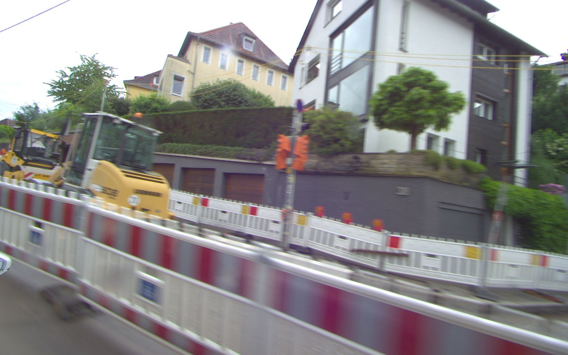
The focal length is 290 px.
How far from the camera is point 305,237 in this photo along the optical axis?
8.54m

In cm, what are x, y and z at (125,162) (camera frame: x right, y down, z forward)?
(-345, -48, 632)

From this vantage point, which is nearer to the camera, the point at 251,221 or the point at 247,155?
the point at 251,221

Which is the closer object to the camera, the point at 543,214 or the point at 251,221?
the point at 251,221

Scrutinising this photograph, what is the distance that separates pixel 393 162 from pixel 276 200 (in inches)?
167

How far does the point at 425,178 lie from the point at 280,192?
4797 mm

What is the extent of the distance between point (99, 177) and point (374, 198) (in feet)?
23.8

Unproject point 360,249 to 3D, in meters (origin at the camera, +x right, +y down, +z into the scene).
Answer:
(2.30, 1.89, 8.92)

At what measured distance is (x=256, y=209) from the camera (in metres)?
9.42

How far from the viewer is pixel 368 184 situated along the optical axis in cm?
917

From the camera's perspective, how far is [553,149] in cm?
1787

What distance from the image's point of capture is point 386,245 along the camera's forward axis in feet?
28.3

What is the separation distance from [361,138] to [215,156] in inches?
247

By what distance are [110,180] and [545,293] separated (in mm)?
10518

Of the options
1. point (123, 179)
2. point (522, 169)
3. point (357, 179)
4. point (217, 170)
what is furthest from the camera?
point (522, 169)

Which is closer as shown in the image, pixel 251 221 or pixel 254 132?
pixel 251 221

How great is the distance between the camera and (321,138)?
999 centimetres

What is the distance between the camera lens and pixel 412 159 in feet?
28.9

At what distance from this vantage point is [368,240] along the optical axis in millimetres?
7689

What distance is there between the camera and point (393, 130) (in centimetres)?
1043

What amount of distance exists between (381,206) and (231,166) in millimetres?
6159

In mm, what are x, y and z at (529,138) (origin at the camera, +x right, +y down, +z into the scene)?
(13306, -2448, 15904)

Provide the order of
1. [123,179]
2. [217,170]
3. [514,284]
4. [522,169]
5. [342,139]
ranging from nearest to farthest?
1. [123,179]
2. [514,284]
3. [342,139]
4. [217,170]
5. [522,169]
